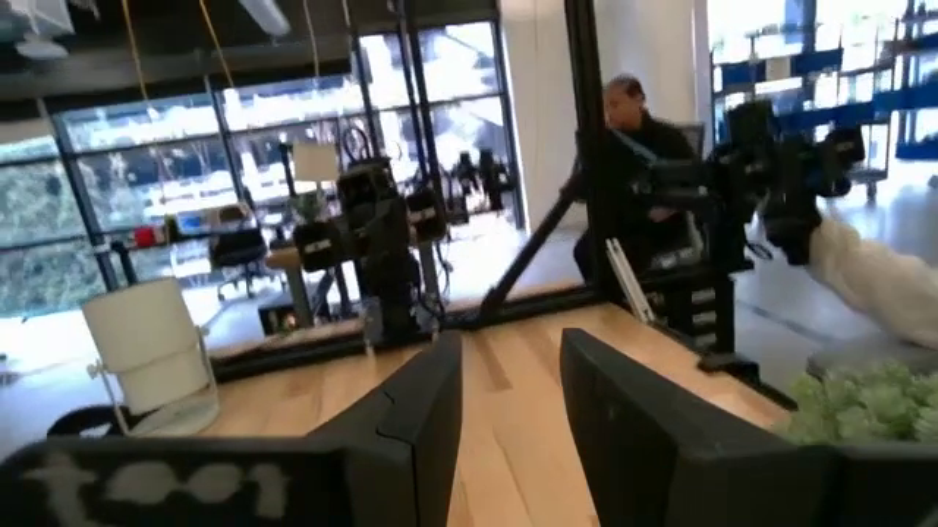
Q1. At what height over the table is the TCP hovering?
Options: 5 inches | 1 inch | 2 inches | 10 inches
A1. 10 inches

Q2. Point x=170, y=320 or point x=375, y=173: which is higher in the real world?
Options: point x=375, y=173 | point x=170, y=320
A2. point x=375, y=173

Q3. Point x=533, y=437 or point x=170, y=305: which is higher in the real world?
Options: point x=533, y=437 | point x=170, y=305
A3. point x=170, y=305

